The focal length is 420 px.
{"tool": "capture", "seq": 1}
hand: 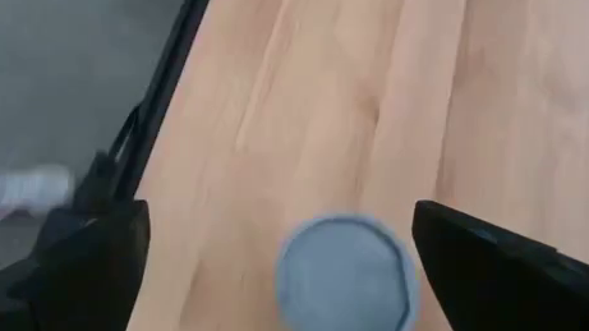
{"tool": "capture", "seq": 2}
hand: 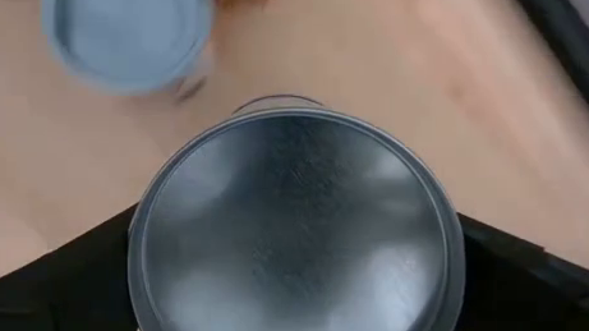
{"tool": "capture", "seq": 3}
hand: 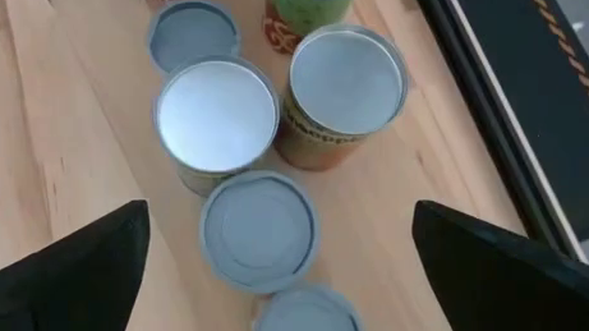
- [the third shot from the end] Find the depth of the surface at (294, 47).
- 30.9 cm
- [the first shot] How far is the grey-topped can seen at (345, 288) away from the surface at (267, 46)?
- 19.1 cm
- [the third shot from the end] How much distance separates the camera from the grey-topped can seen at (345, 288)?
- 19.0 cm
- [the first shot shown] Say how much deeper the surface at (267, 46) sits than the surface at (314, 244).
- 11.6 cm
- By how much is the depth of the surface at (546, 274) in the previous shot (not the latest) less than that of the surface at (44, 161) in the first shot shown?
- 104.7 cm
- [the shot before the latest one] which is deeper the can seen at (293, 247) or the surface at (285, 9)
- the surface at (285, 9)
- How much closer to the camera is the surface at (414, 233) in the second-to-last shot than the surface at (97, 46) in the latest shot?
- 23.2 cm
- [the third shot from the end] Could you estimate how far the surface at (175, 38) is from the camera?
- 30.8 cm
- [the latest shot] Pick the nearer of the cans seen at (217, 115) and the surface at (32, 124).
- the cans seen at (217, 115)
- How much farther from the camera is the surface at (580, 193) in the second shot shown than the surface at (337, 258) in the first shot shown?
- 9.6 cm
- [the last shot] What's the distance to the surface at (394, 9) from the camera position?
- 42.1 cm
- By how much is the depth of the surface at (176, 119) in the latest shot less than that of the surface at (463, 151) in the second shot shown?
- 6.0 cm
